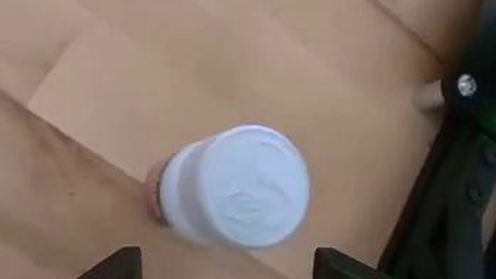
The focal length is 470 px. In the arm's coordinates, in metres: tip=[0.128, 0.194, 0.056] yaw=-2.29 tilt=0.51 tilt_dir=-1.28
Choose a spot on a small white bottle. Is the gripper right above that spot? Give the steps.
Small white bottle: at (229, 189)
Where the gripper would land: (163, 243)
Gap right in the picture ≈ -0.001 m
Gap up in the picture ≈ 0.018 m
Picture right, in the arm's axes = (cos(yaw), sin(yaw)) = (cos(-2.29), sin(-2.29)) = (-0.659, -0.752)
Picture up, in the arm's axes = (-sin(yaw), cos(yaw)) = (0.752, -0.659)
Move = gap right × picture right + gap up × picture up = -0.001 × (-0.659, -0.752) + 0.018 × (0.752, -0.659) = (0.014, -0.011) m
Goal = tip + move = (0.128, 0.194) + (0.014, -0.011) = (0.142, 0.183) m
Length of the move = √(0.014² + (-0.011)²) = 0.018 m
Lined up (within 0.02 m)? 0.018 < 0.02, so yes
